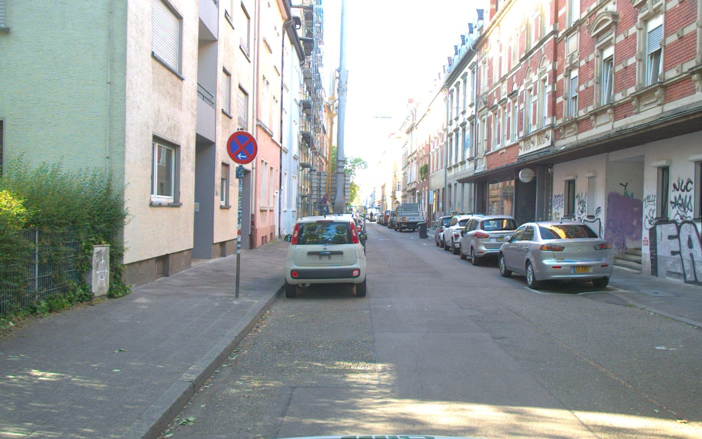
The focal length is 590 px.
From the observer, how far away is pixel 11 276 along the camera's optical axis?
7.02 metres

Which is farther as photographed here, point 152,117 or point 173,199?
point 173,199

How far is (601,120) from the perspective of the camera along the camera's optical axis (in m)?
19.2

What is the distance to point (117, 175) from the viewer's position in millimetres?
10149

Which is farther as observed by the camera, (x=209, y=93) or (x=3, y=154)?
(x=209, y=93)

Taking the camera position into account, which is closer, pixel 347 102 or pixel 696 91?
pixel 696 91

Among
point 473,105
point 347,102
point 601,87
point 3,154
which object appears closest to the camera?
point 3,154

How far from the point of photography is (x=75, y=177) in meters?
10.1

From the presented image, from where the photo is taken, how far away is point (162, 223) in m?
12.2

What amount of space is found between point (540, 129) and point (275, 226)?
1346 centimetres

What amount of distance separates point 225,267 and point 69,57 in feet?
22.5

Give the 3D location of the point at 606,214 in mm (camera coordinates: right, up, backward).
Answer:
(7938, 56, -18759)

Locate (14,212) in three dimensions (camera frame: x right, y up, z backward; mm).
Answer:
(-4129, 38, -7117)

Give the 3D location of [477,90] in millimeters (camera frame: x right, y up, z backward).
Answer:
(7885, 7808, -38655)

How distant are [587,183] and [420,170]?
47113mm

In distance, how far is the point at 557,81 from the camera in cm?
2358

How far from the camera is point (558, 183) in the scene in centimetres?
2291

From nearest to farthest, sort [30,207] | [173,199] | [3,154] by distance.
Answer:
[30,207] → [3,154] → [173,199]

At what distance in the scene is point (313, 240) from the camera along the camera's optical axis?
11.4m

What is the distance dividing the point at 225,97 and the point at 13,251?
1226cm

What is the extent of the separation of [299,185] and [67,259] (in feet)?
103

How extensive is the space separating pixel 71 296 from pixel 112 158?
8.85ft

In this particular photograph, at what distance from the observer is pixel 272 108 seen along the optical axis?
27384 millimetres
